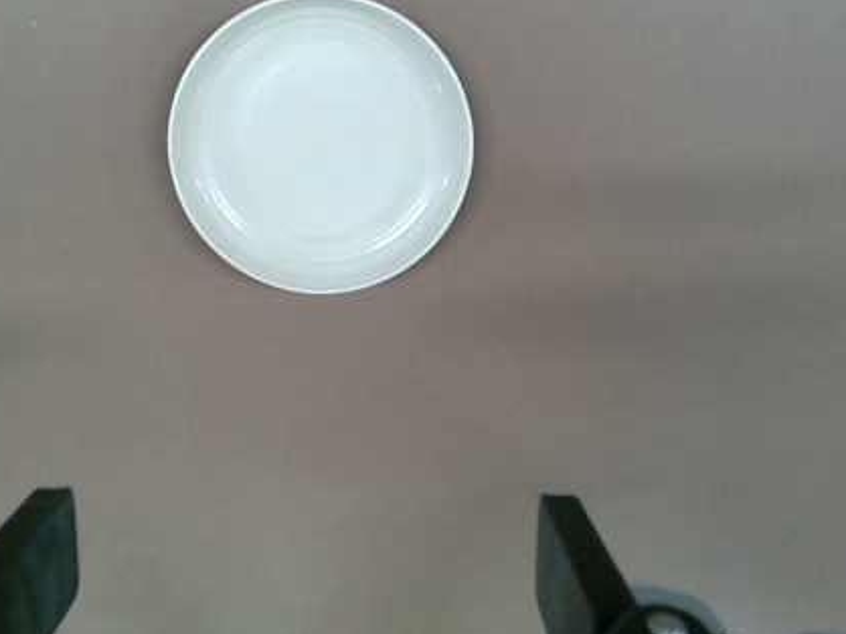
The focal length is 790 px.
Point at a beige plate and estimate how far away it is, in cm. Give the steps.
Position in the image: (320, 142)
Edges: (168, 143), (474, 143)
Size in pixels = 474 - 168 = 306 px
True size ≈ 19.9 cm
Distance = focal length · true size / size in pixels = 790 · 19.9 / 306 = 51.4 cm
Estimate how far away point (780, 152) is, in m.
0.54
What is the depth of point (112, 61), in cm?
51.6
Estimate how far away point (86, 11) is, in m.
0.51
